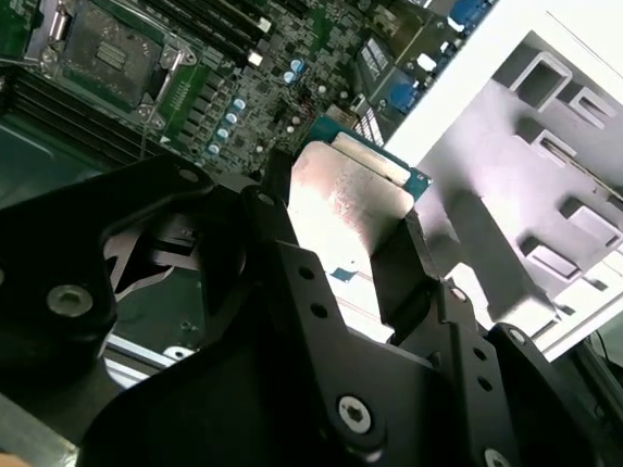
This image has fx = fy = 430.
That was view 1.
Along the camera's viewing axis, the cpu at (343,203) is 15.1 centimetres out.
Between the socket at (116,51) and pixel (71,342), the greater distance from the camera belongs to the socket at (116,51).
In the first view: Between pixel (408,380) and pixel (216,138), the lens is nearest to pixel (408,380).
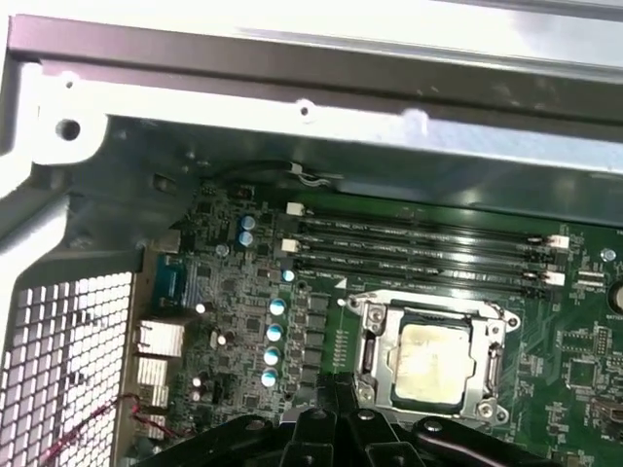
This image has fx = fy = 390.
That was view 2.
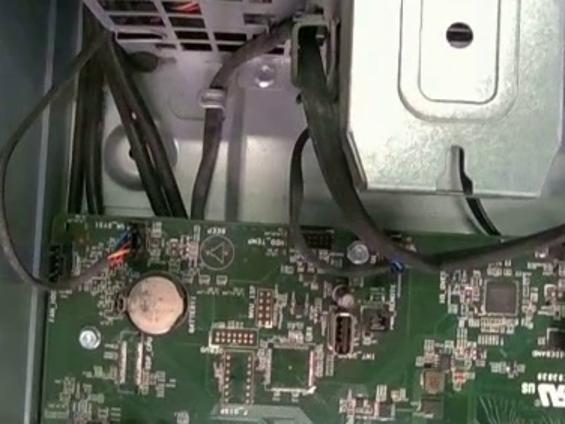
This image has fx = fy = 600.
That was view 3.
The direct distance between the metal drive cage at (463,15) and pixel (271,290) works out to 11.7 centimetres.
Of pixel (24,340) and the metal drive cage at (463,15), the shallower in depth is the metal drive cage at (463,15).
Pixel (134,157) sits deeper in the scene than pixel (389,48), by 9.0 centimetres.
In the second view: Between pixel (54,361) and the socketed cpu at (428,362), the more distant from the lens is the socketed cpu at (428,362).
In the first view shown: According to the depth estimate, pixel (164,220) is 10.2 centimetres from the camera.
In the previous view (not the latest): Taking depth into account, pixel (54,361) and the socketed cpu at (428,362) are 18.2 centimetres apart.
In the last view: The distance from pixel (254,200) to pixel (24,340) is 9.6 centimetres.
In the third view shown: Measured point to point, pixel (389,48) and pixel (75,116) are 13.9 centimetres apart.
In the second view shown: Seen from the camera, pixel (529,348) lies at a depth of 22.8 centimetres.
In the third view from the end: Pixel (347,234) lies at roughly 15.8 centimetres from the camera.
